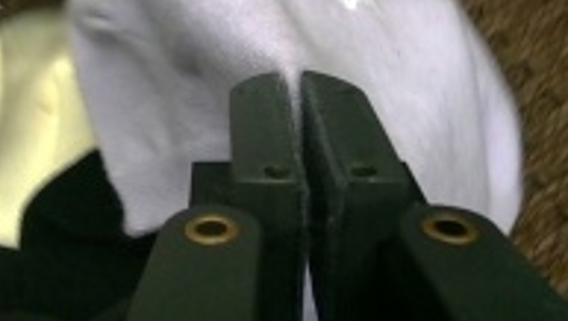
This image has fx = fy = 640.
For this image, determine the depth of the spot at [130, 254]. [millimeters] 164 mm.
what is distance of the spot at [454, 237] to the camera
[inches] 2.9 in.
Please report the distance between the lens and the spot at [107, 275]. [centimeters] 16.2 cm.
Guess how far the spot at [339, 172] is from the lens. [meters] 0.084 m.
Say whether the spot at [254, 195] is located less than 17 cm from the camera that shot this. Yes.
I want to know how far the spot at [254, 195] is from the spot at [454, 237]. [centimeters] 2.4 cm.
